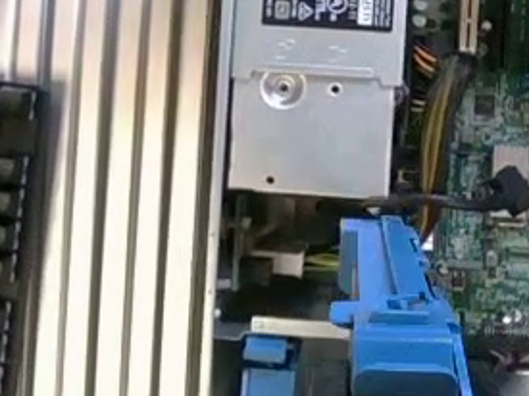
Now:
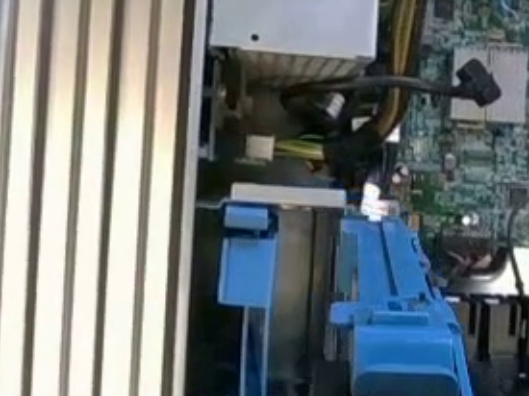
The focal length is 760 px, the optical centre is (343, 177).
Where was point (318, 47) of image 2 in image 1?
[333, 188]
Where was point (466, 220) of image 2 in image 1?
[508, 317]
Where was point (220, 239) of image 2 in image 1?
[239, 371]
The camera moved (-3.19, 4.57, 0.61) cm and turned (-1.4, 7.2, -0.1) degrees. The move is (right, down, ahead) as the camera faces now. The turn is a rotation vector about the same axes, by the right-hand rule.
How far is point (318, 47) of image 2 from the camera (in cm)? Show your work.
Same point in image 1: (333, 188)
Lens distortion: small
With the camera's turn undone = (333, 188) rotated by (1.4, -7.2, 0.1) degrees = (237, 169)
Disparity in y = 169 - 47 = 122 px
Pixels from centre = 169 - 177 = -8 px
Depth = (focal length * move down - pixels from centre * move ahead) / disparity = (760 * 4.57 - (-8) * 0.61) / 122 = (3473.2 - (-4.88)) / 122 = 3478.08 / 122 = 28.5 cm
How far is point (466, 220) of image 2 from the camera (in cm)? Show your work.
Same point in image 1: (508, 317)
Lens distortion: small
With the camera's turn undone = (508, 317) rotated by (1.4, -7.2, 0.1) degrees = (409, 296)
Disparity in y = 296 - 220 = 76 px
Pixels from centre = 296 - 177 = 119 px
Depth = (focal length * move down - pixels from centre * move ahead) / disparity = (760 * 4.57 - 119 * 0.61) / 76 = (3473.2 - 72.59) / 76 = 3400.61 / 76 = 44.7 cm
